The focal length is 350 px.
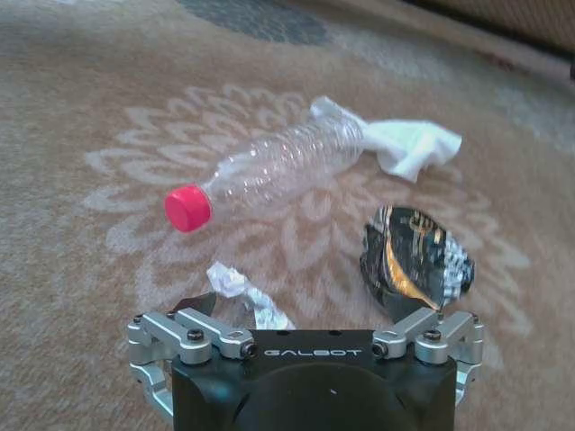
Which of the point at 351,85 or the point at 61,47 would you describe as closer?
the point at 61,47

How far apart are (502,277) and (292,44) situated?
585 mm

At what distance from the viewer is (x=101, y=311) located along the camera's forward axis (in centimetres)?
21.3

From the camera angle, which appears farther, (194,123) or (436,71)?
(436,71)

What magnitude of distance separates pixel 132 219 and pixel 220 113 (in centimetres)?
20.8

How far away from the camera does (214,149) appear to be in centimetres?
37.2

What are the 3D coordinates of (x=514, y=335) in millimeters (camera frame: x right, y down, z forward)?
(187, 99, 290)

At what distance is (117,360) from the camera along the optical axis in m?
0.20

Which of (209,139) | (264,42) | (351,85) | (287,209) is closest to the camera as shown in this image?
(287,209)

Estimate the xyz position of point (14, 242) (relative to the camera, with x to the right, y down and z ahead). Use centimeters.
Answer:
(-18.2, 1.8, 23.1)

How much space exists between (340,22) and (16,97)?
2.811 feet

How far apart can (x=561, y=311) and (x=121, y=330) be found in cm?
37.6

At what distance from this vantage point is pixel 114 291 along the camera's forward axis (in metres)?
0.22

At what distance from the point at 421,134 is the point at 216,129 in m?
0.24

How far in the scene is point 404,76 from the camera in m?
0.76

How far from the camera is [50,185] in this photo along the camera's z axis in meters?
0.28

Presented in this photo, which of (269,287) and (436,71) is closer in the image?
(269,287)

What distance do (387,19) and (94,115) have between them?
1.16 metres

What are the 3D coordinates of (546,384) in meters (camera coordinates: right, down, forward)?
(0.193, 0.126, 0.262)

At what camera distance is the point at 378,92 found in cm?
64.2

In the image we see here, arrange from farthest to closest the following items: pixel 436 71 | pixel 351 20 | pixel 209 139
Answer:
pixel 351 20 > pixel 436 71 > pixel 209 139

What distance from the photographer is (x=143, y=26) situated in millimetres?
576

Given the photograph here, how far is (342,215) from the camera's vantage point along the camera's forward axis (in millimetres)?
347
